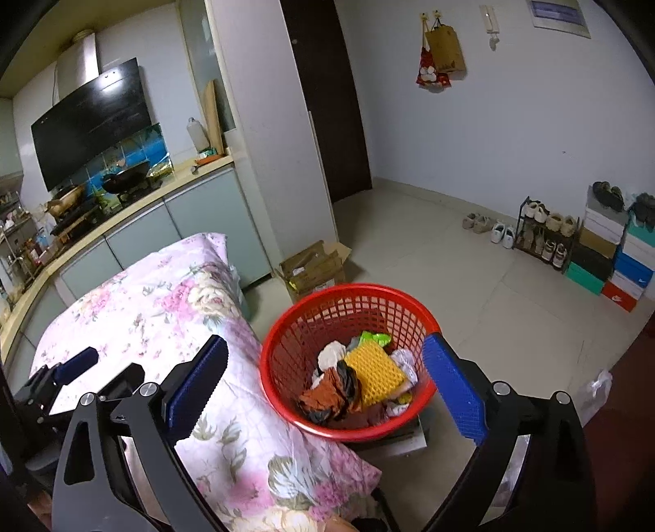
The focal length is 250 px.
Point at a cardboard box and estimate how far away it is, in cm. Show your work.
Position in the image: (315, 268)
Opposite edges: (283, 281), (349, 254)
Size in pixels = √((349 - 283)² + (281 - 254)²) = 71 px
Real size ≈ 33.0 cm
Depth = focal length × real size / size in pixels = 250 × 33.0 / 71 = 116.2 cm
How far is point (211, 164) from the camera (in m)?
1.04
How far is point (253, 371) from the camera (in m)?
0.26
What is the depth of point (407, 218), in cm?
179.0
